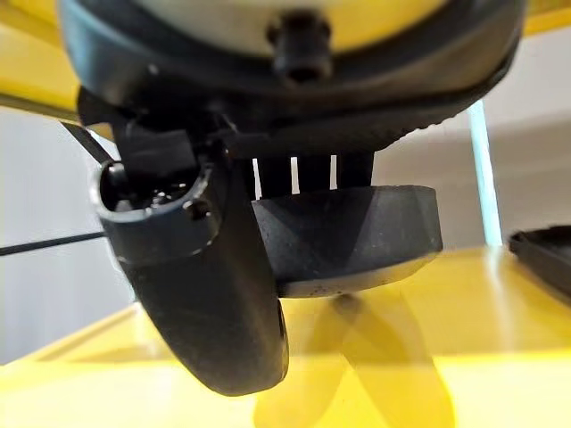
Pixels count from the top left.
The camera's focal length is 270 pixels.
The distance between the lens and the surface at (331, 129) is 2.7 inches.
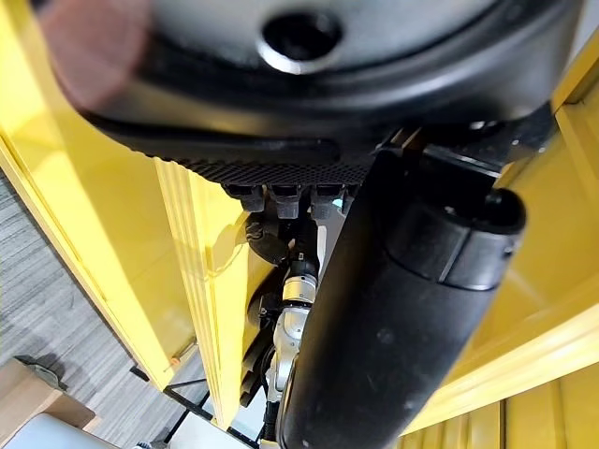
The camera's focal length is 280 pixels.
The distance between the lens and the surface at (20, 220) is 27.6 inches.
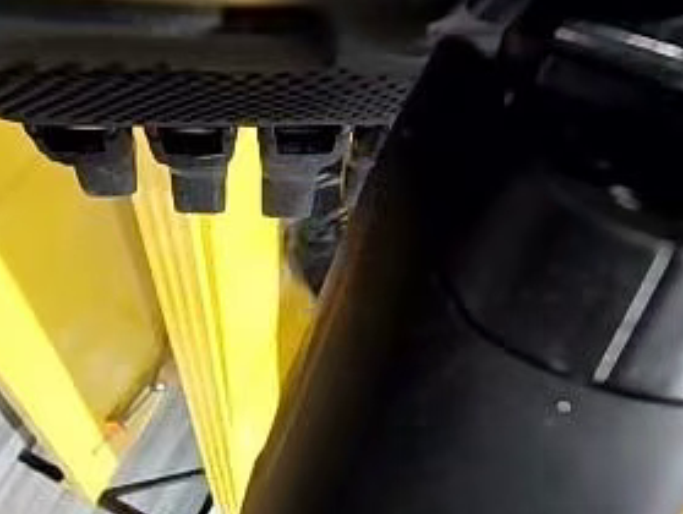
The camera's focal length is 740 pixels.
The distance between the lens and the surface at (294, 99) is 3.5 inches.
